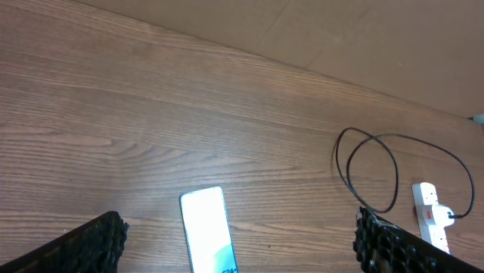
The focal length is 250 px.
Robot self-check: advance 60 cm in gripper direction; still short of the phone? (yes/no)
No.

How much lateral travel brings the tool tip in line with the phone? In cm, please. Positive means left.
+6.6

